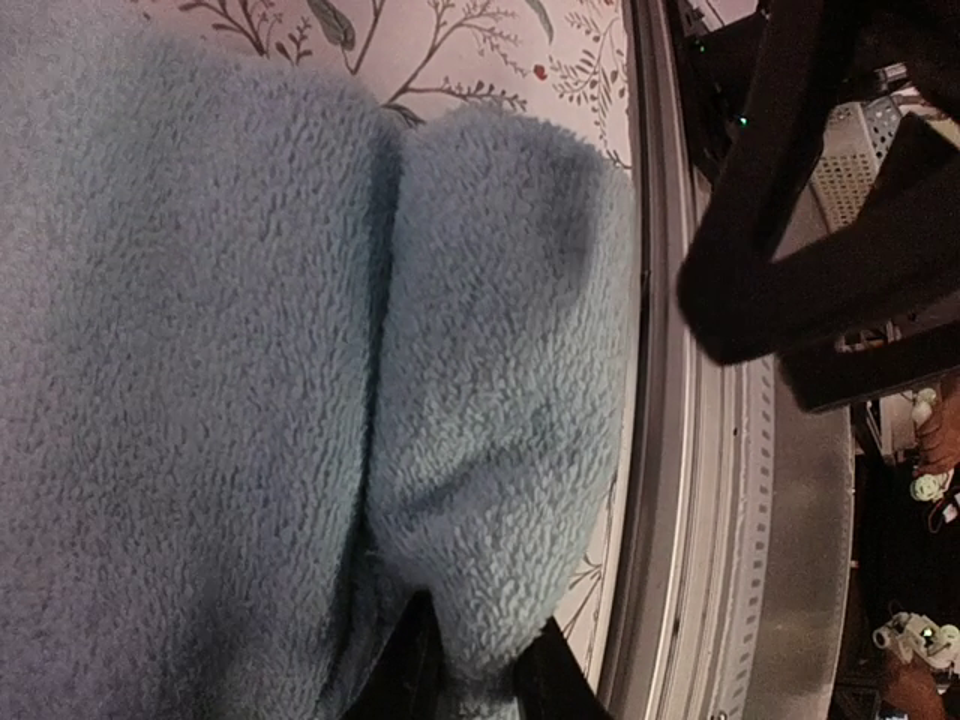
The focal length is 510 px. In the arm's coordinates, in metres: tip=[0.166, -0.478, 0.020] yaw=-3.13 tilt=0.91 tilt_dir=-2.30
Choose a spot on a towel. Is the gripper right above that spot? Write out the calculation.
Towel: pixel (315, 353)
Going straight down, the gripper lands at: (476, 611)
Gap right in the image ≈ -0.032 m
Gap up in the image ≈ 0.049 m
Image right, in the arm's axes = (cos(yaw), sin(yaw)) = (cos(-3.13), sin(-3.13)) = (-1.000, -0.012)
Image up, in the arm's axes = (-sin(yaw), cos(yaw)) = (0.012, -1.000)
Move = gap right × image right + gap up × image up = -0.032 × (-1.000, -0.012) + 0.049 × (0.012, -1.000) = (0.033, -0.049) m
Goal = tip + move = (0.166, -0.478) + (0.033, -0.049) = (0.199, -0.527) m
Length of the move = √(0.033² + (-0.049)²) = 0.059 m
Lined up (within 0.02 m)? 0.059 ≥ 0.02, so no
